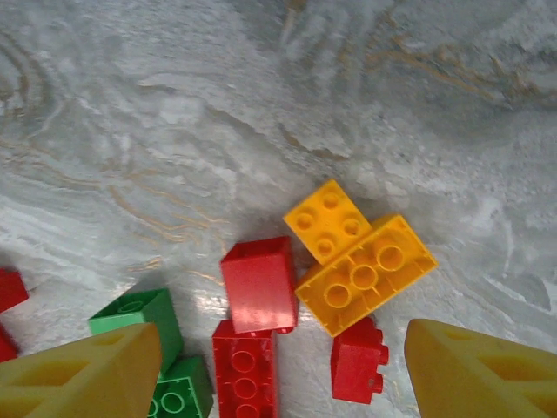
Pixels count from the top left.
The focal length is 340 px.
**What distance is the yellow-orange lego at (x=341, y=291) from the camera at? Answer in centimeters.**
The distance from the camera to the yellow-orange lego at (x=341, y=291) is 17.4 centimetres.

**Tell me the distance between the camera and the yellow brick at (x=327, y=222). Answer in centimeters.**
In this image, the depth of the yellow brick at (x=327, y=222) is roughly 16.5 centimetres.

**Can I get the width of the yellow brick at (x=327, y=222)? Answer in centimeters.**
In reality, the yellow brick at (x=327, y=222) is 3.0 centimetres wide.

